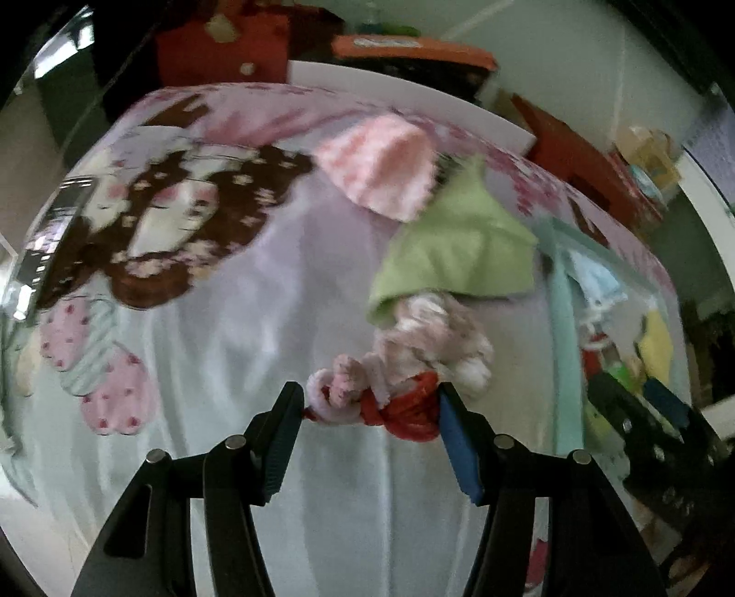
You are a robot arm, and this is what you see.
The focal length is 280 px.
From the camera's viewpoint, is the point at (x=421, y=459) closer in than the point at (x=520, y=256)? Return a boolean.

true

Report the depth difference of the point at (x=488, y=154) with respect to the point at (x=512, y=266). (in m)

0.109

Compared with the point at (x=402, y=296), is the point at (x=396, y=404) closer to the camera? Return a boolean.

true

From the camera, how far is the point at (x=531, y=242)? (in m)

0.185

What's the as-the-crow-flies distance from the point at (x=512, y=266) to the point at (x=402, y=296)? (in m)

0.105

